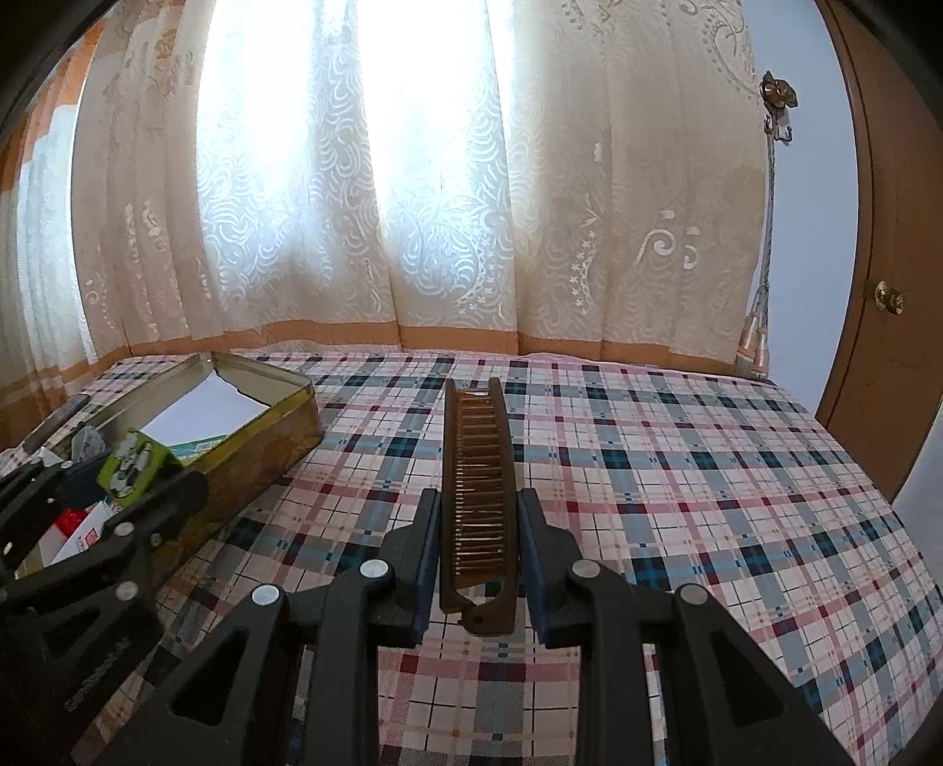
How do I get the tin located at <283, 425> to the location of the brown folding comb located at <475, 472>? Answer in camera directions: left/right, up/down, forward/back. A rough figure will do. 14 cm to the right, 1 cm down, 11 cm back
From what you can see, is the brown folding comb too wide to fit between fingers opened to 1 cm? Yes
